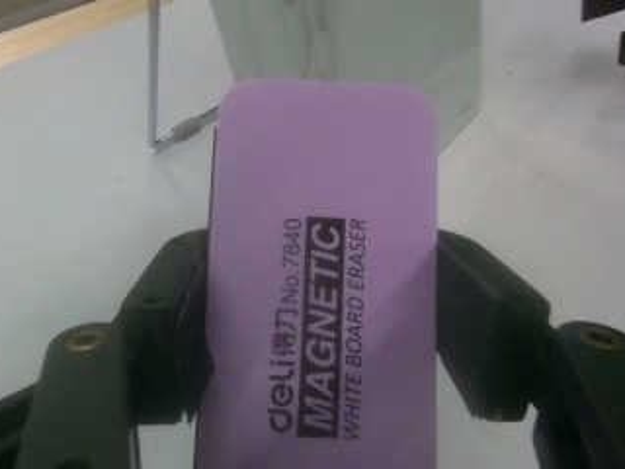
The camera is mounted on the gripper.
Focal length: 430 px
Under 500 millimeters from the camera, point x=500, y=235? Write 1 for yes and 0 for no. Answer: 1
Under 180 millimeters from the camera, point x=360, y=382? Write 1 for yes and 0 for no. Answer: 1
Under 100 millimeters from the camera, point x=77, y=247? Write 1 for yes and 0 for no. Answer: 0
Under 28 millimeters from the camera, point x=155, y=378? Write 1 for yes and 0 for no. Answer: 0
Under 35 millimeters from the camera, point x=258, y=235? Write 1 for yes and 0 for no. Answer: 0
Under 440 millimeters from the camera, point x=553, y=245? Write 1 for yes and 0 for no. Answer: 1
